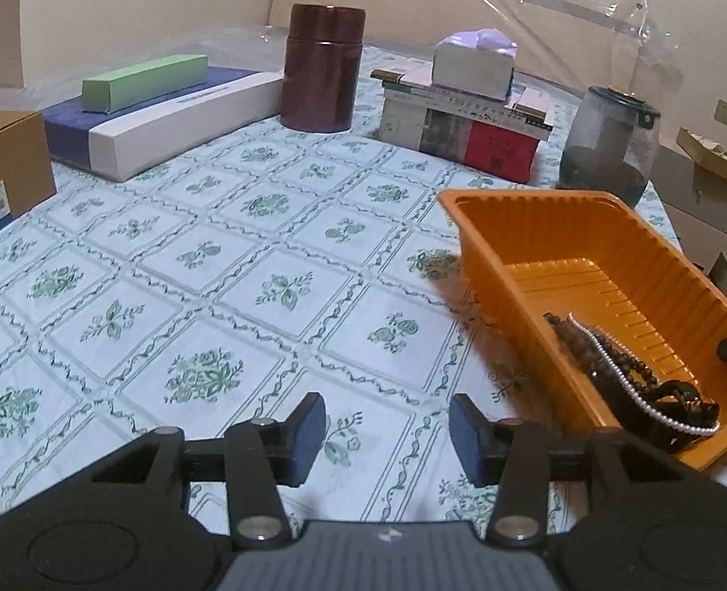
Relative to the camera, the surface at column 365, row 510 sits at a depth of 0.194 m.
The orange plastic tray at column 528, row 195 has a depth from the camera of 0.352 m.
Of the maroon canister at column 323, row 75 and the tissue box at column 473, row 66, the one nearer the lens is the tissue box.
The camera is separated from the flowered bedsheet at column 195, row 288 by 0.309 m.
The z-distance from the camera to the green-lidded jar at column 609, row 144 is 0.456 m.
